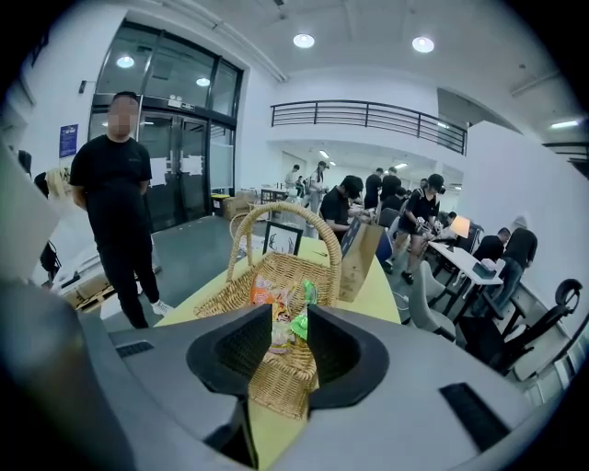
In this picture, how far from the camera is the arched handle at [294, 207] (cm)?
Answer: I'd estimate 14.4 cm.
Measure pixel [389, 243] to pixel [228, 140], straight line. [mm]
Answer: About 4520 mm apart.
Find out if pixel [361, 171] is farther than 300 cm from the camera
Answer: Yep
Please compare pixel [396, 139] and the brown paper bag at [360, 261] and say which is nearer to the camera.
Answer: The brown paper bag at [360, 261].
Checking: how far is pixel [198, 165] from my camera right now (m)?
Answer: The camera is 2.760 m from pixel [198, 165].
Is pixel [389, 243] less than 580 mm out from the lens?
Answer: Nope
